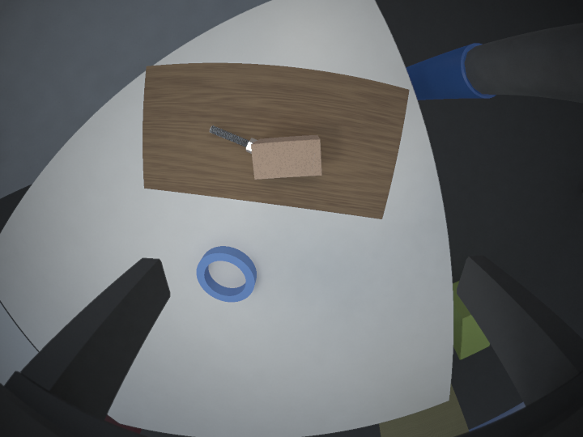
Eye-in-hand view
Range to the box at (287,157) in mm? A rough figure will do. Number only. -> 306
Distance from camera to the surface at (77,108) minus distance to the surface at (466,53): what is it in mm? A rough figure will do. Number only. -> 463
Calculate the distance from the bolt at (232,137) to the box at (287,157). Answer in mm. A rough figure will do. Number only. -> 98
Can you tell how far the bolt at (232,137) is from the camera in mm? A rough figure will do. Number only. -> 350
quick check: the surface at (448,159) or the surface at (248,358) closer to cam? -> surface at (248,358)
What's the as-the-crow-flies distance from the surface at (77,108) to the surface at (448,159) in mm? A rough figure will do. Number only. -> 1581
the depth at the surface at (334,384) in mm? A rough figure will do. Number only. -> 592
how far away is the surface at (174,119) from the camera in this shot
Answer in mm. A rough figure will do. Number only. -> 354
